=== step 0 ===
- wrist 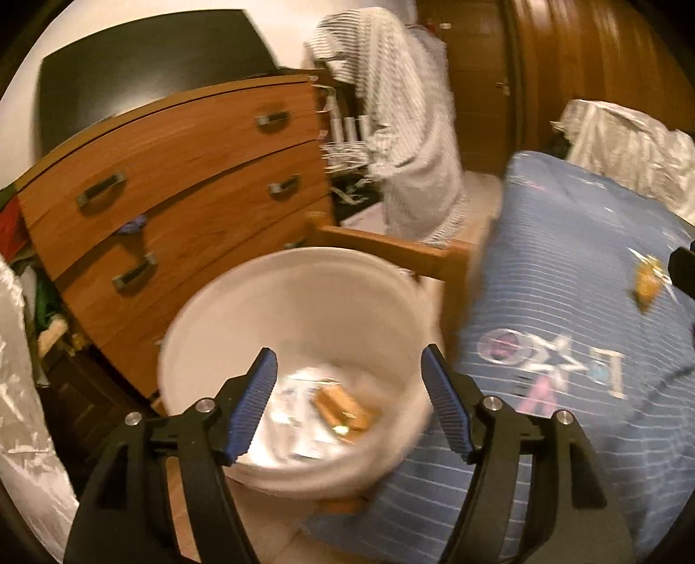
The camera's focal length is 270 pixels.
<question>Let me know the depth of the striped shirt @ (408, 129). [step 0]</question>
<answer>Its depth is about 104.4 cm.</answer>
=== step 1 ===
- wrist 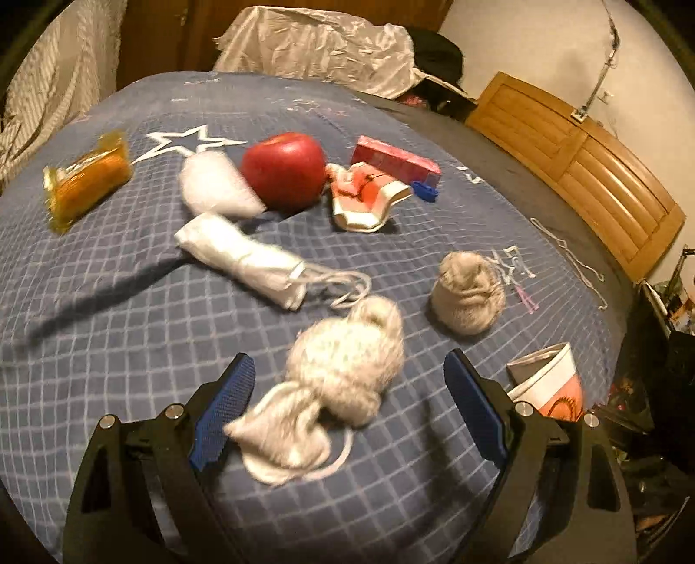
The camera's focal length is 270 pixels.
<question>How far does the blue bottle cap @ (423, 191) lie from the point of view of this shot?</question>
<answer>Maybe 32.9 cm.</answer>
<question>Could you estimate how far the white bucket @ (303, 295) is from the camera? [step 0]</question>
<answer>Roughly 32.9 cm.</answer>
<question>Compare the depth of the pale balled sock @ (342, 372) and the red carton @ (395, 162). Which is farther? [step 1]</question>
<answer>The red carton is further.</answer>
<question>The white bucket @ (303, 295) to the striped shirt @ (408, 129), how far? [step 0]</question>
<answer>Roughly 107.1 cm in a straight line.</answer>
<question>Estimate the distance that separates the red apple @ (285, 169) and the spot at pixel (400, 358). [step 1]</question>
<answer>Best guess: 16.3 cm.</answer>
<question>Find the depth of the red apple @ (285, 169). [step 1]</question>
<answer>The red apple @ (285, 169) sits about 19.0 cm away.</answer>
